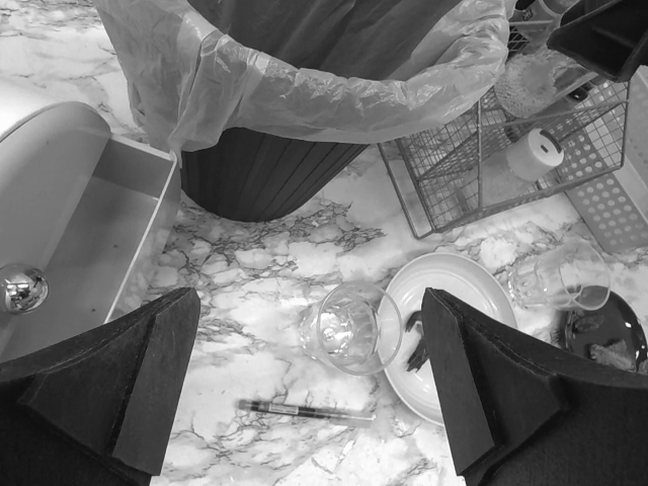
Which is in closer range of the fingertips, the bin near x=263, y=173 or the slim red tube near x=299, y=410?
the bin

